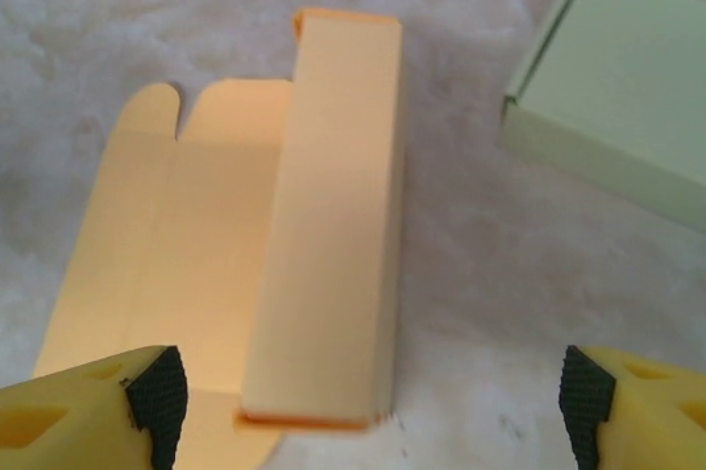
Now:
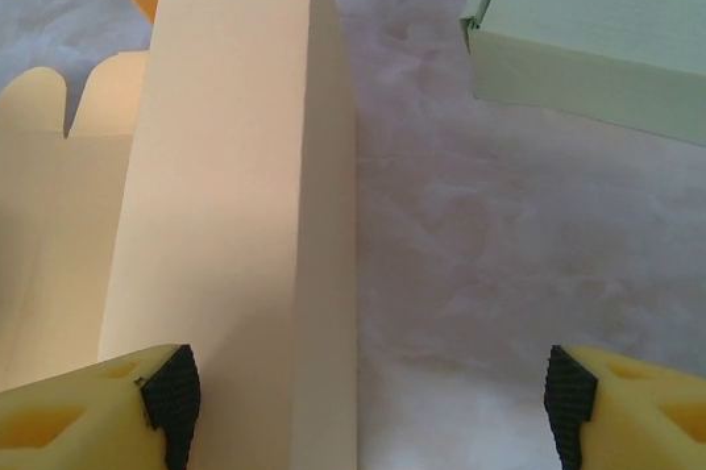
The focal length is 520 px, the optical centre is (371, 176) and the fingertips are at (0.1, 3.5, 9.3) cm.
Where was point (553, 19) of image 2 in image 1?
[569, 109]
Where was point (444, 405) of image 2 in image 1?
[453, 361]
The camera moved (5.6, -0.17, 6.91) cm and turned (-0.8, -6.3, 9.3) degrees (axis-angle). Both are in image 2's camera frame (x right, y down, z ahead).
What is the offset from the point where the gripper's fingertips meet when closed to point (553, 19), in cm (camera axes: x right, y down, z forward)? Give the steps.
In image 1: (569, 109)
Lens distortion: small
With the camera's turn undone = (569, 109) rotated by (0.8, 6.3, -9.3) degrees = (623, 61)
Parallax in x = 623 − 553 = 70 px
Pixels from centre = 623 − 371 = 252 px
Depth = (focal length × move right − pixels from centre × move ahead) / parallax = (520 × 5.6 − 252 × 6.91) / 70 = (2912 − 1741.32) / 70 = 1170.68 / 70 = 16.7 cm
Right of the camera = (x − centre x) × depth / focal length = (553 − 371) × 16.7 / 520 = 5.8 cm
Down from the camera = (y − centre y) × depth / focal length = (19 − 176) × 16.7 / 520 = -5.0 cm
From the fingertips = (right, down, depth) − fingertips = (5.8, -5.0, 16.7) − (0.1, 3.5, 9.3) = (5.7, -8.5, 7.4) cm
If I closed now, would that point be between the fingertips? no
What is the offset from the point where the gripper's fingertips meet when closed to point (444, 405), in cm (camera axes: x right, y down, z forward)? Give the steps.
In image 1: (453, 361)
Lens distortion: small
With the camera's turn undone = (453, 361) rotated by (0.8, 6.3, -9.3) degrees = (541, 337)
Parallax in x = 541 − 444 = 97 px
Pixels from centre = 541 − 371 = 170 px
Depth = (focal length × move right − pixels from centre × move ahead) / parallax = (520 × 5.6 − 170 × 6.91) / 97 = (2912 − 1174.7) / 97 = 1737.3 / 97 = 17.9 cm
Right of the camera = (x − centre x) × depth / focal length = (444 − 371) × 17.9 / 520 = 2.5 cm
Down from the camera = (y − centre y) × depth / focal length = (405 − 176) × 17.9 / 520 = 7.9 cm
From the fingertips = (right, down, depth) − fingertips = (2.5, 7.9, 17.9) − (0.1, 3.5, 9.3) = (2.4, 4.4, 8.6) cm
If I closed now, would that point be between the fingertips? no
